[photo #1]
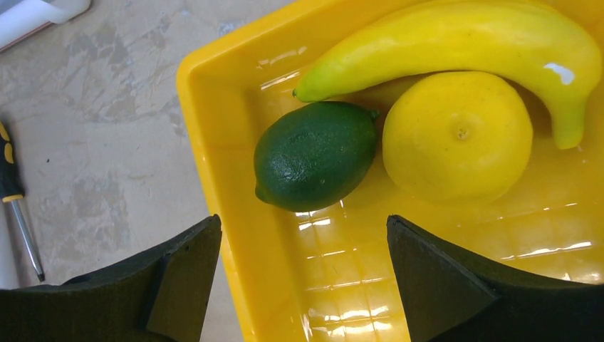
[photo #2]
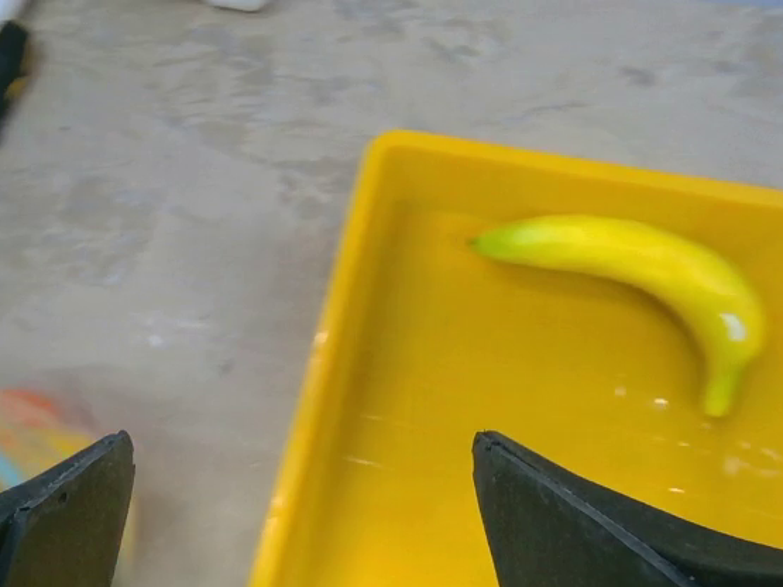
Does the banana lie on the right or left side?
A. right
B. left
A.
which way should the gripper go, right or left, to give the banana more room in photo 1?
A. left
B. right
A.
